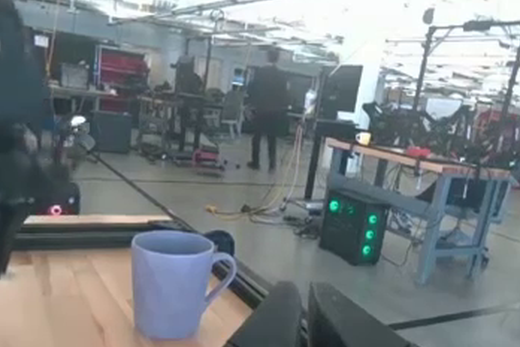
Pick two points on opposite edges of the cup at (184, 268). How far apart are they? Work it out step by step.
Physical size ~ 11.8 cm
Edge pixels: (184, 232), (184, 337)
Apparent size = 337 - 232 = 105 px
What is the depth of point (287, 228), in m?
4.505
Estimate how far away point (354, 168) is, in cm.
393.5
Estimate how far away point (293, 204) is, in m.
4.598
